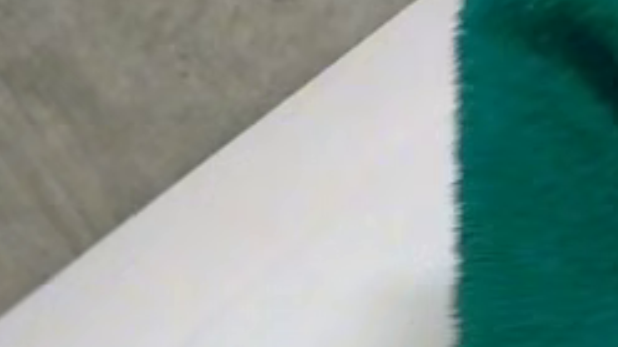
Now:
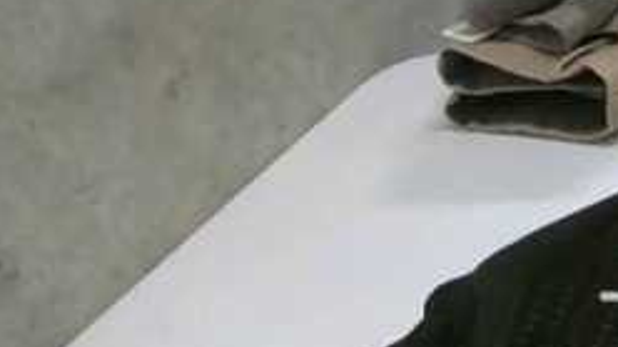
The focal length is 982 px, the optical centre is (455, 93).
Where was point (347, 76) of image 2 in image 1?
out of view
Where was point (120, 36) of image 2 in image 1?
out of view
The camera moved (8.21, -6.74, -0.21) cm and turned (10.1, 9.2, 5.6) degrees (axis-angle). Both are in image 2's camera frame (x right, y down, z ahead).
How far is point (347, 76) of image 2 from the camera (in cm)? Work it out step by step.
In image 1: out of view, so can't triangulate
Depth ~ 97.6 cm
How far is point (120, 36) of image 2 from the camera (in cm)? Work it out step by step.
In image 1: out of view, so can't triangulate
Depth ~ 77.2 cm
